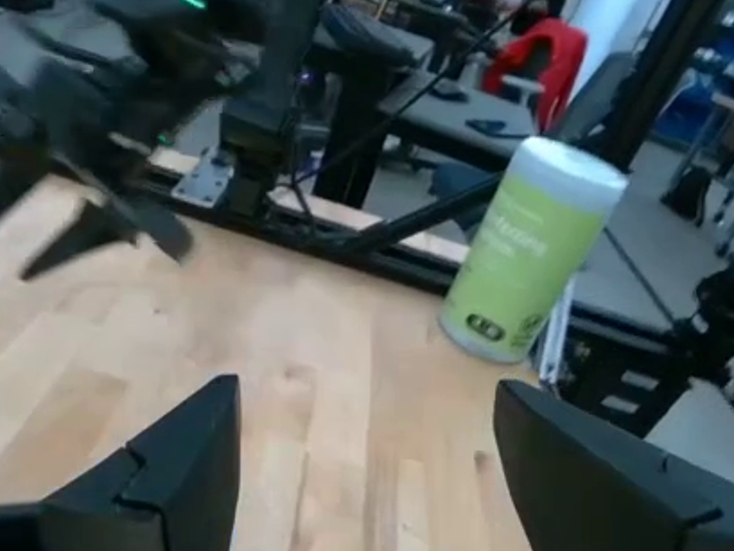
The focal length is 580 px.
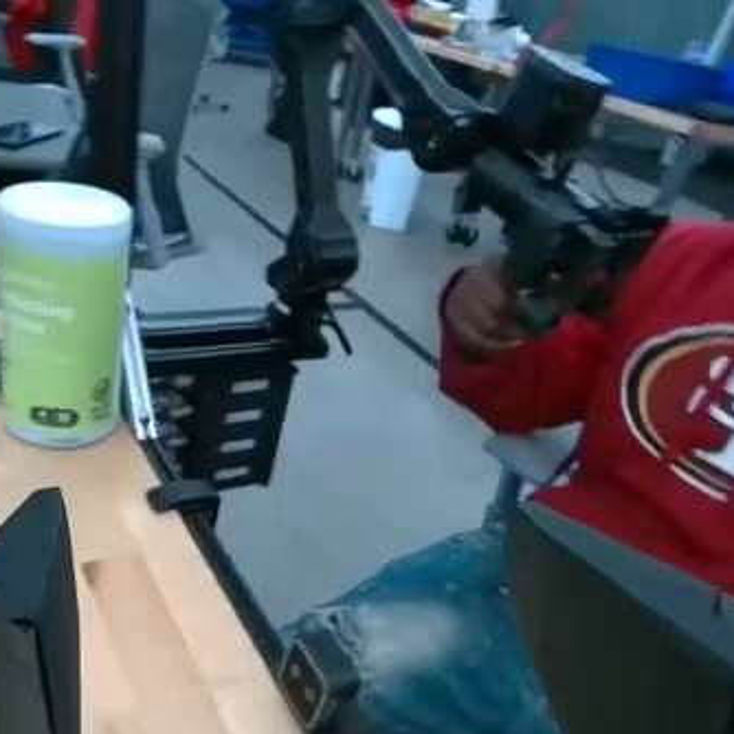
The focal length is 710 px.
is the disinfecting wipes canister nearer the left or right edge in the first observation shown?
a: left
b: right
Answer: b
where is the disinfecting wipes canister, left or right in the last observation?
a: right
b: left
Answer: b
